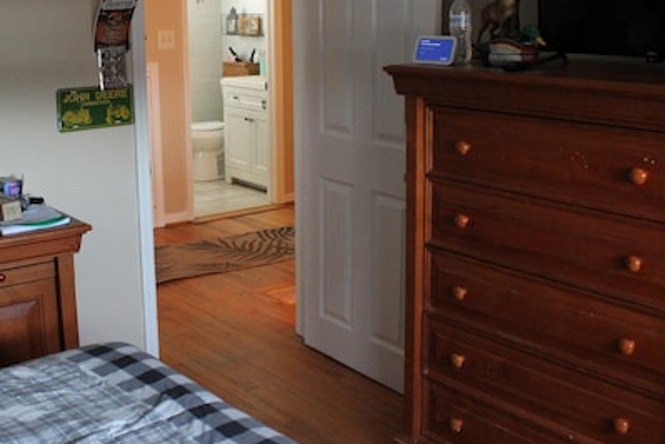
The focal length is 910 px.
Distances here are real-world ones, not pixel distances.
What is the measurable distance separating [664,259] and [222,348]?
90.8 inches

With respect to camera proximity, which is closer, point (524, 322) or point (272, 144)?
point (524, 322)

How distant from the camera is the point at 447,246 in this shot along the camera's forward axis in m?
2.83

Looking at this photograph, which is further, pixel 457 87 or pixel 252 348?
pixel 252 348

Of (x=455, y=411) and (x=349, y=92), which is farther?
(x=349, y=92)

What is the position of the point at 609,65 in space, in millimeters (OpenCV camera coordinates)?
(808, -458, 2715)

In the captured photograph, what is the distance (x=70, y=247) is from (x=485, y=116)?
1.36 meters

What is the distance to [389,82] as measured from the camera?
3.45 m

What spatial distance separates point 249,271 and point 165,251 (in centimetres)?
67

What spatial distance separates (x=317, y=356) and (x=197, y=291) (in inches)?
41.9

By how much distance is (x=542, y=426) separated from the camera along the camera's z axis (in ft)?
8.79

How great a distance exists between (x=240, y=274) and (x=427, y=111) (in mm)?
2593

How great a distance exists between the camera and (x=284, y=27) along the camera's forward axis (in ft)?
21.2

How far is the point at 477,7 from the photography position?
326cm

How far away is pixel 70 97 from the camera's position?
3.29 metres

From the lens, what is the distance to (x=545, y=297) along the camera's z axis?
257 cm

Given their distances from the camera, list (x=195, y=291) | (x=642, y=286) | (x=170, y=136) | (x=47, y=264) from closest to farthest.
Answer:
(x=642, y=286)
(x=47, y=264)
(x=195, y=291)
(x=170, y=136)

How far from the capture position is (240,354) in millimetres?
4084

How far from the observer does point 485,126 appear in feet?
8.62

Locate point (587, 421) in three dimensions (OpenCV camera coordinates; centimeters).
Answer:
(69, 54, 256)

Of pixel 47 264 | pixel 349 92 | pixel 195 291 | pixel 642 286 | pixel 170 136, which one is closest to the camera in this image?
pixel 642 286

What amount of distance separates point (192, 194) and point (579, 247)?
425 cm

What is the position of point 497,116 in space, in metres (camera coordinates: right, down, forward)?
(0.46, -0.30, 2.59)
